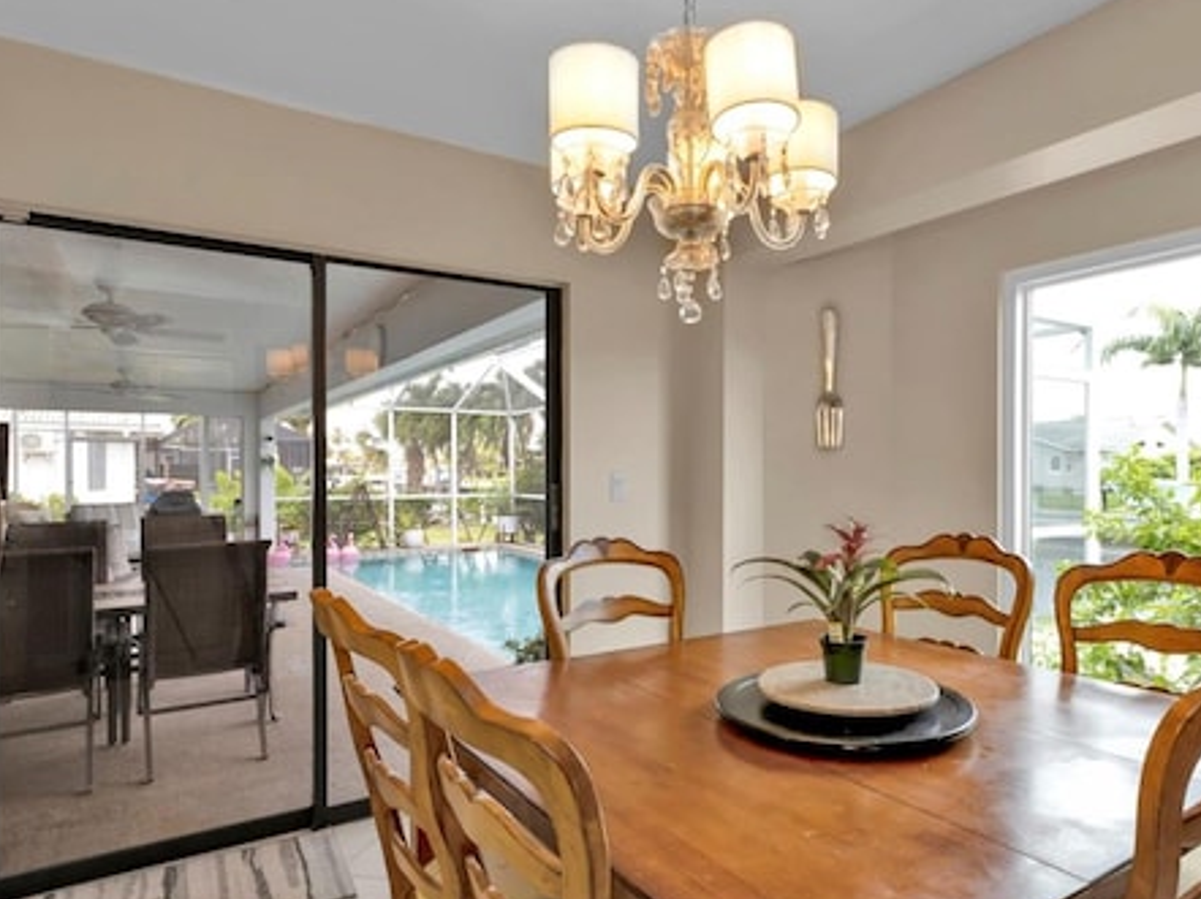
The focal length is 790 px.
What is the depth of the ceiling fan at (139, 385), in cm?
258.0
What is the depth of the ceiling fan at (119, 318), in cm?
254.1
